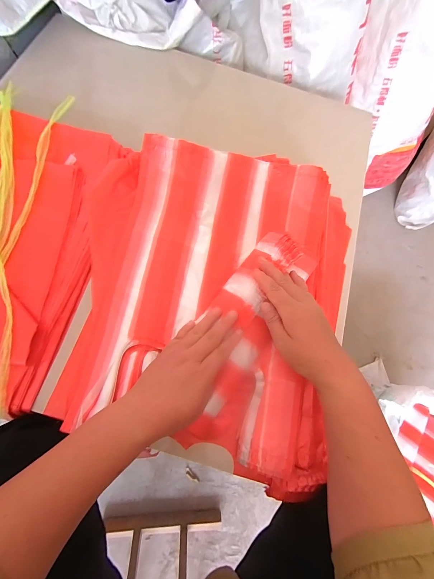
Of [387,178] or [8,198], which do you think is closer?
[8,198]

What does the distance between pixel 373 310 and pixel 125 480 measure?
1.005 metres

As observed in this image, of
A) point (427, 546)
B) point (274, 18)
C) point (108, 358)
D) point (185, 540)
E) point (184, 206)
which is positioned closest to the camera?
point (427, 546)

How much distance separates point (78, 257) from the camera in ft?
1.329

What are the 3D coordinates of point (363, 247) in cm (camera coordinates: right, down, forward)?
(60.5, -17.5, 100.2)

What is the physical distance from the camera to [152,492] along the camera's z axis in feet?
2.253

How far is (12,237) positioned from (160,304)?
0.276m

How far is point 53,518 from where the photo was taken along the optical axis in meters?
0.223

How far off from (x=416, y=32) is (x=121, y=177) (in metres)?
0.779

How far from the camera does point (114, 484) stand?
0.688 m

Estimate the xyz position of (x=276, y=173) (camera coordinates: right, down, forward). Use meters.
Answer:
(0.101, -0.196, 0.409)

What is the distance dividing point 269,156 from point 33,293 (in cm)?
47.4

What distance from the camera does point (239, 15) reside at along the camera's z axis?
0.667 m

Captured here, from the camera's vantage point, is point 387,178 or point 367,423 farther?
point 387,178

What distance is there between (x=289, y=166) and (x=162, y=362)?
36.7cm

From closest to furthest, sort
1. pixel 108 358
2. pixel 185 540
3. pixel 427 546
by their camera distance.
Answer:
pixel 427 546
pixel 108 358
pixel 185 540

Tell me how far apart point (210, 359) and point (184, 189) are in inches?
11.20

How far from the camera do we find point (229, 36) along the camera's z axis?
592 mm

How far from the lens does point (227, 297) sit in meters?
0.355

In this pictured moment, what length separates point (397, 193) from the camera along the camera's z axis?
103.6 centimetres

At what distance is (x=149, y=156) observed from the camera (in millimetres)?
396

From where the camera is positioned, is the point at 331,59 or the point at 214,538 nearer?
the point at 331,59

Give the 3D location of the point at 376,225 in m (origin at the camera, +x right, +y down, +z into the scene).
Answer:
(0.664, -0.267, 1.010)
